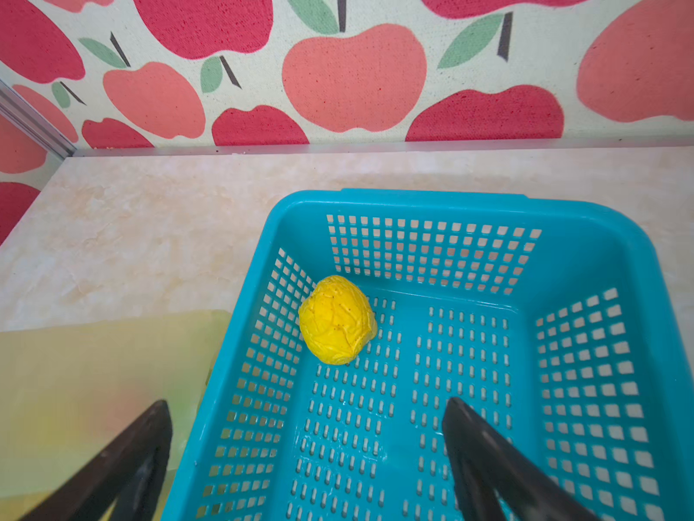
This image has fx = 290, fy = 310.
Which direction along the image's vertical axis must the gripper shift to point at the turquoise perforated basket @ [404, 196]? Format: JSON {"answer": "up"}
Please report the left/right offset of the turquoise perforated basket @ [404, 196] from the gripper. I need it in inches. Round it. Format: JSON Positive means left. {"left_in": -3}
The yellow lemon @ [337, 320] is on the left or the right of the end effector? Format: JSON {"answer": "right"}
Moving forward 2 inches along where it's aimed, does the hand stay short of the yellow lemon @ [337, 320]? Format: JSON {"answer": true}
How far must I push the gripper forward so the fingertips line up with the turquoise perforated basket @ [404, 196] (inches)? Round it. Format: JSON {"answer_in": 7}
